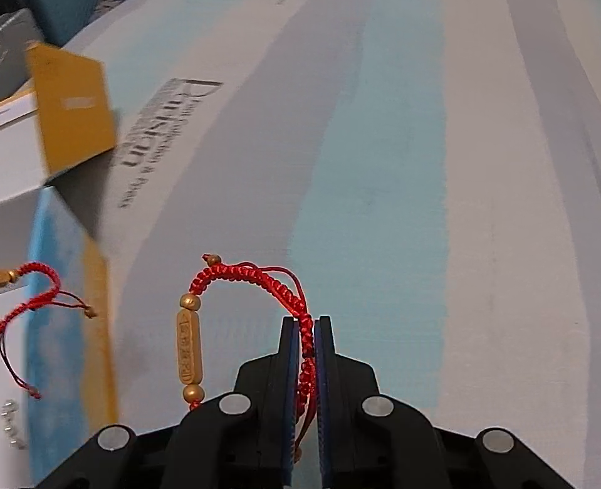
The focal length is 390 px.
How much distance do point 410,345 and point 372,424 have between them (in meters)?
0.235

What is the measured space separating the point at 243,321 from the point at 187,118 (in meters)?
0.309

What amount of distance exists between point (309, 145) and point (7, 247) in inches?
13.76

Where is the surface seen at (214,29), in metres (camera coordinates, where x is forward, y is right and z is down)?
(0.652, -0.168, -0.413)

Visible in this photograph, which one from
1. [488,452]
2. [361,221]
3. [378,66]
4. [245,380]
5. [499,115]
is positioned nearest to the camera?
[488,452]

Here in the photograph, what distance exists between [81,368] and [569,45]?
0.917m

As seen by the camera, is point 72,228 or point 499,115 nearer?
point 72,228

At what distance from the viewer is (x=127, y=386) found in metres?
0.292

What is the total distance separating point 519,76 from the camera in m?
0.507

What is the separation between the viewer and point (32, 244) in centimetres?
23.3

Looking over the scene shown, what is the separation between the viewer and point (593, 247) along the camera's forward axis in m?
0.326

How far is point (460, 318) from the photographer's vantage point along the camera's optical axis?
302mm

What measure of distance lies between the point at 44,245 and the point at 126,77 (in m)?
0.468

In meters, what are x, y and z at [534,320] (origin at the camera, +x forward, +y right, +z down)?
(0.292, 0.205, 0.068)

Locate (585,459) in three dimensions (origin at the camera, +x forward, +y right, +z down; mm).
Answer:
(218, 235, 182)

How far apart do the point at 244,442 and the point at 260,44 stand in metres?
0.652

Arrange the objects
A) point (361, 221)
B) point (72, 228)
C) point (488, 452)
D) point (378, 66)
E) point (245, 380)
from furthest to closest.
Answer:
1. point (378, 66)
2. point (361, 221)
3. point (72, 228)
4. point (245, 380)
5. point (488, 452)

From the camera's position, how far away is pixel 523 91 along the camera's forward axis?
48.5 centimetres

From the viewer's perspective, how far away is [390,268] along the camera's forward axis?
13.23 inches

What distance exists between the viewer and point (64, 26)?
78.0cm

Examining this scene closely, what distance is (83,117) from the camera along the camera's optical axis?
1.157 feet

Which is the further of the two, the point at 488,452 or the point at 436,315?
the point at 436,315

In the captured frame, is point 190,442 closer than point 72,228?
Yes
